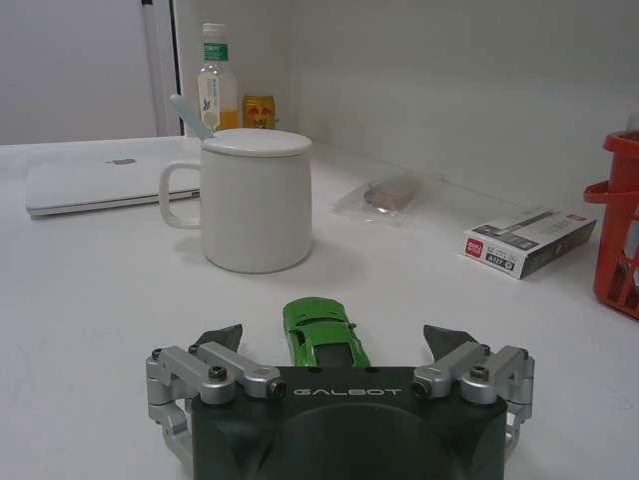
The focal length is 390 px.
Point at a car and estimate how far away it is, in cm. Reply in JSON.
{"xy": [321, 333], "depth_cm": 20.3}
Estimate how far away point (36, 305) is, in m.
0.251
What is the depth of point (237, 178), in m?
0.275
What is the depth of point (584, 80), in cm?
40.2
